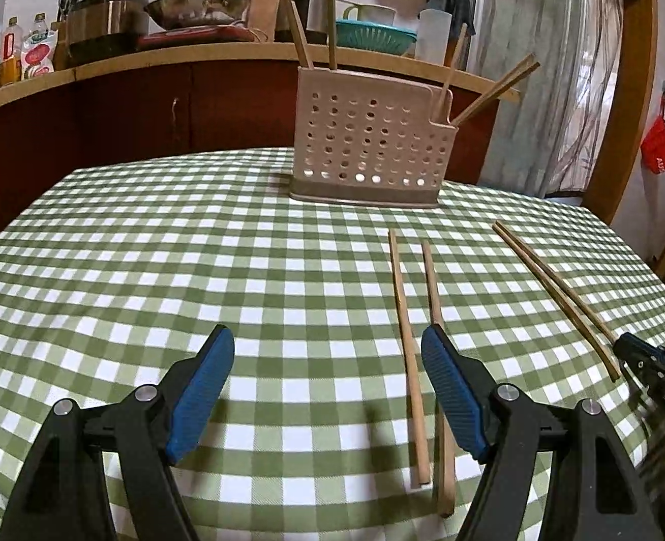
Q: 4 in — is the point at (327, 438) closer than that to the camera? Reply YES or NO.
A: NO
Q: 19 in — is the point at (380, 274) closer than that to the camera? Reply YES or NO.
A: YES
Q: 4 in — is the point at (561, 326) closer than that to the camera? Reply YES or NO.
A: NO
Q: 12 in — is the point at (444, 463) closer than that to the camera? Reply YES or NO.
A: YES
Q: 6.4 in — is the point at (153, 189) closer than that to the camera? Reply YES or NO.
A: NO
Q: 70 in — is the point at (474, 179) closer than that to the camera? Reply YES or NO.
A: YES
